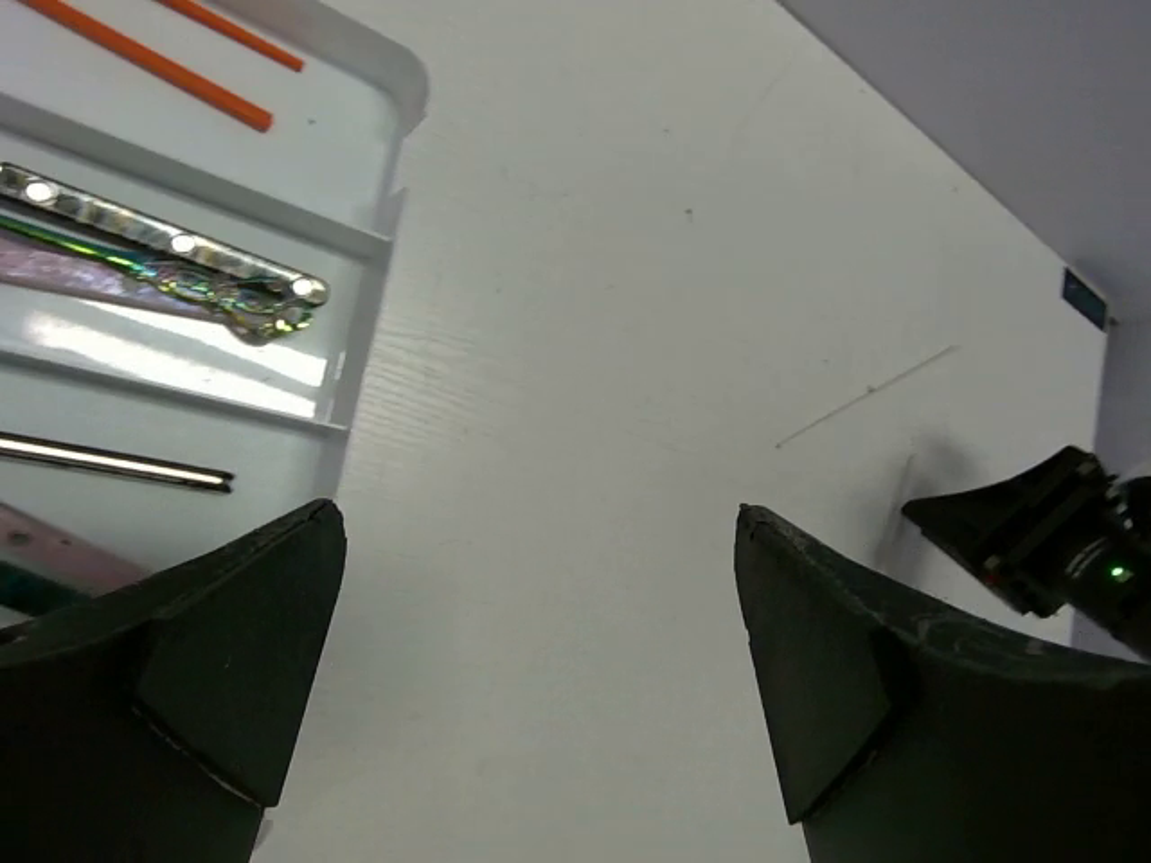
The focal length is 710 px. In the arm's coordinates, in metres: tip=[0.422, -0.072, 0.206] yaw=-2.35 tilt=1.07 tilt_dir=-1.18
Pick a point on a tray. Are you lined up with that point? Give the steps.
Tray: at (153, 385)
Where the gripper would land if lowered vertically: (300, 496)
Gap right in the picture ≈ -0.058 m
Gap up in the picture ≈ 0.043 m
Picture right, in the arm's axes = (cos(yaw), sin(yaw)) = (cos(-2.35), sin(-2.35)) = (-0.703, -0.711)
Picture up, in the arm's axes = (-sin(yaw), cos(yaw)) = (0.711, -0.703)
Move = gap right * picture right + gap up * picture up = -0.058 * (-0.703, -0.711) + 0.043 * (0.711, -0.703) = (0.071, 0.011) m
Goal = tip + move = (0.422, -0.072) + (0.071, 0.011) = (0.493, -0.061) m
Length of the move = sqrt(0.071^2 + 0.011^2) = 0.072 m
Lined up (within 0.02 m)? 0.072 >= 0.02, so no
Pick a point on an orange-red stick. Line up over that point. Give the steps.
Orange-red stick: at (137, 58)
Where the gripper would land if lowered vertically: (300, 496)
Gap right in the picture ≈ -0.068 m
Gap up in the picture ≈ 0.167 m
Picture right, in the arm's axes = (cos(yaw), sin(yaw)) = (cos(-2.35), sin(-2.35)) = (-0.703, -0.711)
Picture up, in the arm's axes = (-sin(yaw), cos(yaw)) = (0.711, -0.703)
Move = gap right * picture right + gap up * picture up = -0.068 * (-0.703, -0.711) + 0.167 * (0.711, -0.703) = (0.167, -0.069) m
Goal = tip + move = (0.422, -0.072) + (0.167, -0.069) = (0.589, -0.141) m
Length of the move = sqrt(0.167^2 + (-0.069)^2) = 0.181 m
Lined up to begin with (within 0.02 m)? 0.181 >= 0.02, so no
